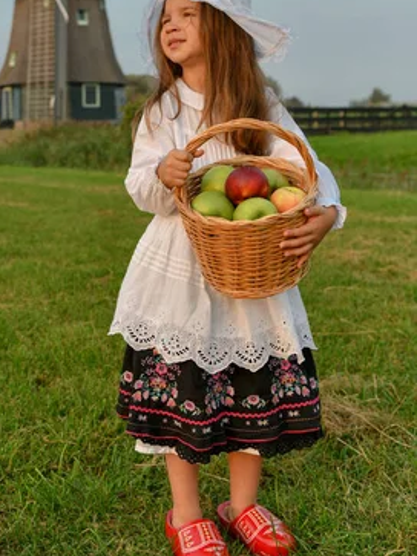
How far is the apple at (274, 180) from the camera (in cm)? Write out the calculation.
Endpoints: (265, 168), (274, 190)
True size ≈ 6.2 cm
Size in pixels = sqrt((274 - 265)^2 + (190 - 168)^2) = 24 px
Focal length ≈ 820 px
Depth = focal length * true size / size in pixels = 820 * 6.2 / 24 = 211.8 cm
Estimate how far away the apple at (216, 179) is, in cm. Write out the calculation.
Endpoints: (201, 191), (232, 166)
True size ≈ 10.2 cm
Size in pixels = sqrt((232 - 201)^2 + (191 - 166)^2) = 40 px
Depth = focal length * true size / size in pixels = 820 * 10.2 / 40 = 209.1 cm
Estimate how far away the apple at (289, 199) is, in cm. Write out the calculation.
Endpoints: (270, 198), (304, 198)
True size ≈ 8.6 cm
Size in pixels = 304 - 270 = 34 px
Depth = focal length * true size / size in pixels = 820 * 8.6 / 34 = 207.4 cm
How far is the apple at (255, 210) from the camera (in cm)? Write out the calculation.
Endpoints: (233, 216), (275, 206)
True size ≈ 10.5 cm
Size in pixels = sqrt((275 - 233)^2 + (216 - 206)^2) = 43 px
Depth = focal length * true size / size in pixels = 820 * 10.5 / 43 = 200.2 cm
